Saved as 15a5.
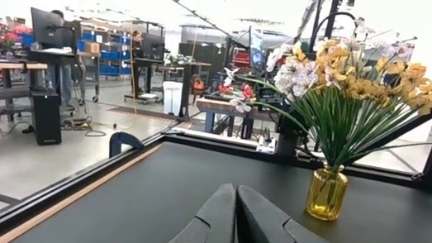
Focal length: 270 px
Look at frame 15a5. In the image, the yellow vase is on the right.
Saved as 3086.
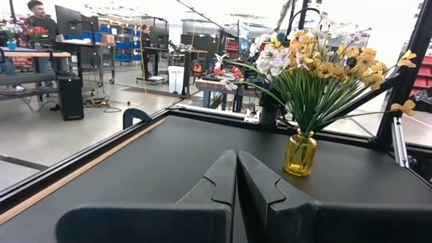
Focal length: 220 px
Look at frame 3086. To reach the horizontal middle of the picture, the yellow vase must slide left.
